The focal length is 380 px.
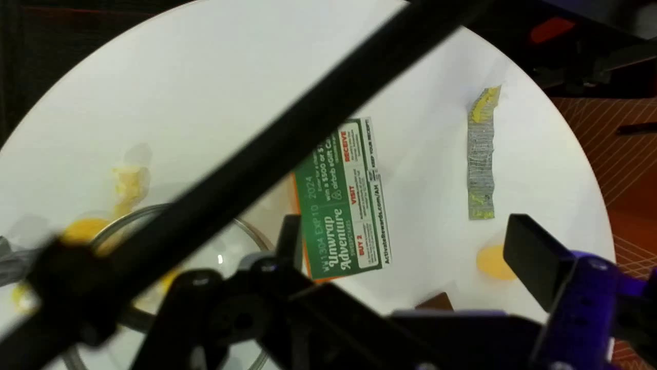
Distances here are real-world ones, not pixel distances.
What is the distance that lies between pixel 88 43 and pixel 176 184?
0.906 meters

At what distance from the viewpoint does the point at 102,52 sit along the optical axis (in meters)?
0.310

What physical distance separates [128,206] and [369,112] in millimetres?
223

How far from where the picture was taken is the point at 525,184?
14.49 inches

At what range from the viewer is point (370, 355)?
0.074 metres

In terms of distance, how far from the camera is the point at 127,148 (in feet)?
1.034

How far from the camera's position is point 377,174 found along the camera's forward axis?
0.222 metres

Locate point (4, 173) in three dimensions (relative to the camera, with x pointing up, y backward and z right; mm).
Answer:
(10, -305, -264)

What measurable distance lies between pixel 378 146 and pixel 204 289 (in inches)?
10.38

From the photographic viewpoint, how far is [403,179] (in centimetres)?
35.1

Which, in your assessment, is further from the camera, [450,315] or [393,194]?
[393,194]

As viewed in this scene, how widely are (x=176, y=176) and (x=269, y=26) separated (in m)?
0.152

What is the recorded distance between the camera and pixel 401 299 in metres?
0.358

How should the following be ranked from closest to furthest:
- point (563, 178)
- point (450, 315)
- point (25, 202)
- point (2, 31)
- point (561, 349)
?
point (561, 349)
point (450, 315)
point (25, 202)
point (563, 178)
point (2, 31)

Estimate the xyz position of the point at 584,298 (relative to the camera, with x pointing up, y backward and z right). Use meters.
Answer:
(-0.028, -0.095, 0.064)

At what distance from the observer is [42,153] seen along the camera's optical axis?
307 millimetres

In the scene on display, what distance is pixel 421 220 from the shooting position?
0.356 meters

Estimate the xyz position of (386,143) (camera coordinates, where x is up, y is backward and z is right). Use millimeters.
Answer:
(39, -346, 50)

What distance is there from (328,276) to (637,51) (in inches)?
14.27

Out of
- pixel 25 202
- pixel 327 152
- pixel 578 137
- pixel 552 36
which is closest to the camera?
pixel 327 152

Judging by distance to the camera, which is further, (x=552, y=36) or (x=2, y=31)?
(x=2, y=31)

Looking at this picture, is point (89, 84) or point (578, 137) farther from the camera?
point (578, 137)

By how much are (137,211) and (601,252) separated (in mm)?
442
